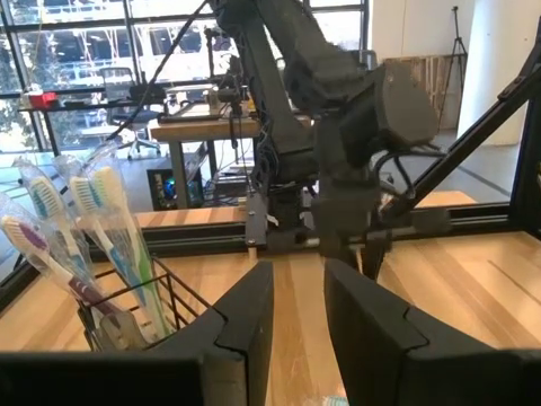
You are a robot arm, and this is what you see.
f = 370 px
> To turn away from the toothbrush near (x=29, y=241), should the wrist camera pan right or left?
right
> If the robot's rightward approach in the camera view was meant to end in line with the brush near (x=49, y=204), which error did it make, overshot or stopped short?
overshot
